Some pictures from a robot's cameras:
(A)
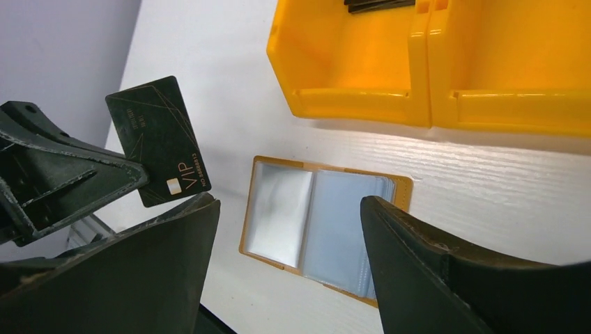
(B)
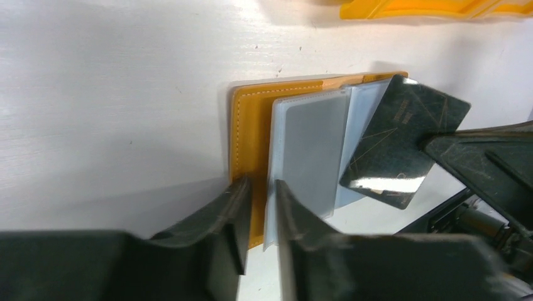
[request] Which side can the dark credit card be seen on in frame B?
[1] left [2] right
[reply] [2] right
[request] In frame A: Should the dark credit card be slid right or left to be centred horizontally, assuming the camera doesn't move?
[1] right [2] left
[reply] [1] right
